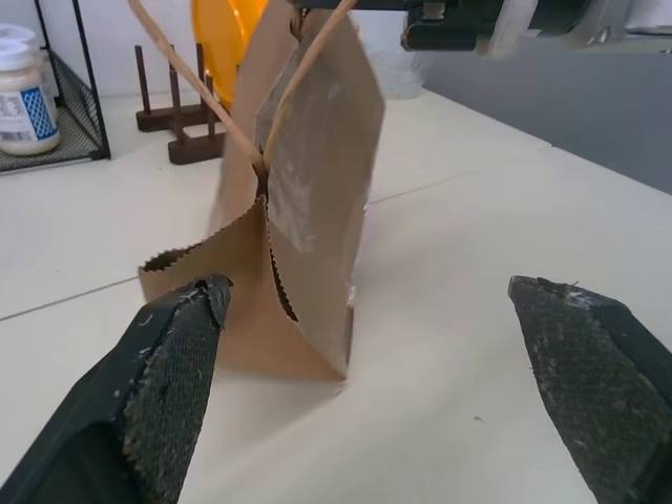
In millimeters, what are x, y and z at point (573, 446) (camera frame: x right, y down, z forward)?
(45, 36, 78)

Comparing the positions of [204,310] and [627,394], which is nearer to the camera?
[627,394]

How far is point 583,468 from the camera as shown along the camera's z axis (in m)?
0.075

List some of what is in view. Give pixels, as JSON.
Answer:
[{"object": "bag", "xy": [316, 210]}]

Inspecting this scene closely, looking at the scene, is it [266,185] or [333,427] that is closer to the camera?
[266,185]

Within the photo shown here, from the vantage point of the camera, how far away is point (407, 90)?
29.76 inches

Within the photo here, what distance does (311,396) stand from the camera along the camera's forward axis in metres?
0.251

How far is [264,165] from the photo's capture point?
14.1 cm

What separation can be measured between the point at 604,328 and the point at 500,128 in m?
0.709

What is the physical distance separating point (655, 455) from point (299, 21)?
17.3 cm

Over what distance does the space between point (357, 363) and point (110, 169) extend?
344 mm

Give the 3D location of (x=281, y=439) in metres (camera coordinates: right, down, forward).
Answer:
(-0.030, 0.099, 0.228)

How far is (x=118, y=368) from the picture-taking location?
0.063 metres

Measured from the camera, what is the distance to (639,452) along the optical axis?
0.062 meters

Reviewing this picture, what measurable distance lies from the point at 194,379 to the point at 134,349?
1.7 centimetres

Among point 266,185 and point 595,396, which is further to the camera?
point 266,185

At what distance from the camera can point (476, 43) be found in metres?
0.177

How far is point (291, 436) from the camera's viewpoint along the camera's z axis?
0.230 metres
